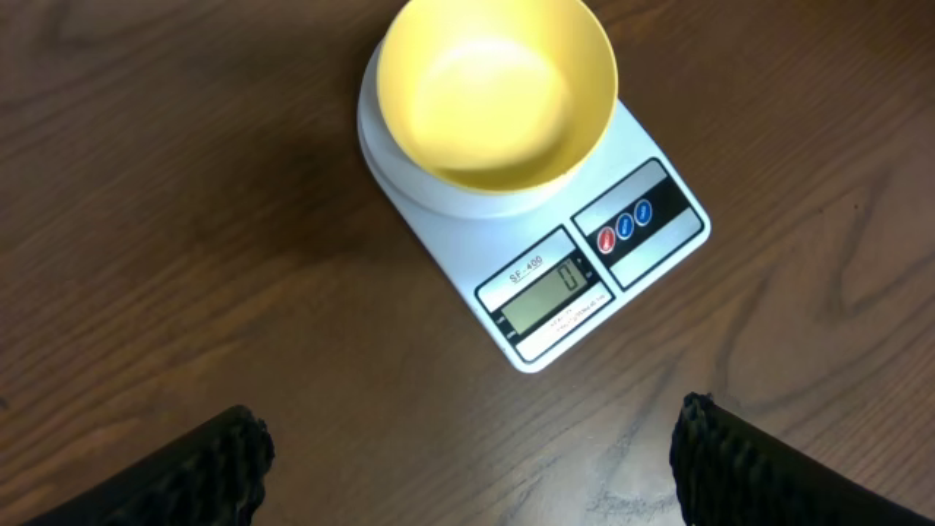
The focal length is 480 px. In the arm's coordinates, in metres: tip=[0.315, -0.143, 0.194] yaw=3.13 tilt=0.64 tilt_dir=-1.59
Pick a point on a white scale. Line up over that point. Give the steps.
White scale: at (547, 265)
Where the gripper would land: (466, 377)
Gap right in the picture ≈ 0.046 m
Gap up in the picture ≈ 0.068 m
Picture right, in the arm's axes = (cos(yaw), sin(yaw)) = (cos(3.13), sin(3.13)) = (-1.000, 0.012)
Picture up, in the arm's axes = (-sin(yaw), cos(yaw)) = (-0.012, -1.000)
Move = gap right × picture right + gap up × picture up = 0.046 × (-1.000, 0.012) + 0.068 × (-0.012, -1.000) = (-0.047, -0.067) m
Goal = tip + move = (0.315, -0.143) + (-0.047, -0.067) = (0.268, -0.210) m
Length of the move = √((-0.047)² + (-0.067)²) = 0.082 m
Lined up before moving (within 0.02 m)? 0.082 ≥ 0.02, so no
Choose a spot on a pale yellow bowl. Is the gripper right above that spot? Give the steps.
Pale yellow bowl: at (498, 67)
Where the gripper would land: (466, 377)
Gap right in the picture ≈ 0.016 m
Gap up in the picture ≈ 0.181 m
Picture right, in the arm's axes = (cos(yaw), sin(yaw)) = (cos(3.13), sin(3.13)) = (-1.000, 0.012)
Picture up, in the arm's axes = (-sin(yaw), cos(yaw)) = (-0.012, -1.000)
Move = gap right × picture right + gap up × picture up = 0.016 × (-1.000, 0.012) + 0.181 × (-0.012, -1.000) = (-0.018, -0.181) m
Goal = tip + move = (0.315, -0.143) + (-0.018, -0.181) = (0.297, -0.324) m
Length of the move = √((-0.018)² + (-0.181)²) = 0.182 m
Lined up (within 0.02 m)? 0.182 ≥ 0.02, so no
